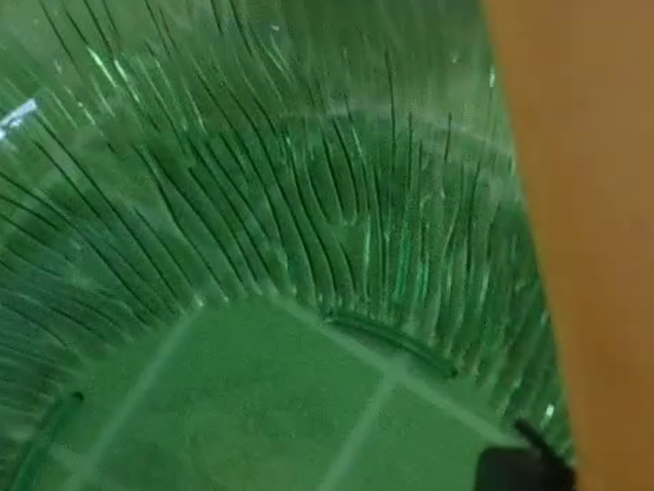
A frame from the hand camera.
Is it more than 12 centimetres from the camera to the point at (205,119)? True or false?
true

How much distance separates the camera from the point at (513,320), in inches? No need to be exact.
The point at (513,320) sits about 10 inches away.

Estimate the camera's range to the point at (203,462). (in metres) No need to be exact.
It's 0.23 metres away.

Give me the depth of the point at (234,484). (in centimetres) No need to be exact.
Roughly 23 centimetres.

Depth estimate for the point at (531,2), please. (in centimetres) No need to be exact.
9 centimetres from the camera.

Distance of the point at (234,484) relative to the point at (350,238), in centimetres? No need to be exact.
Around 6 centimetres, point to point.

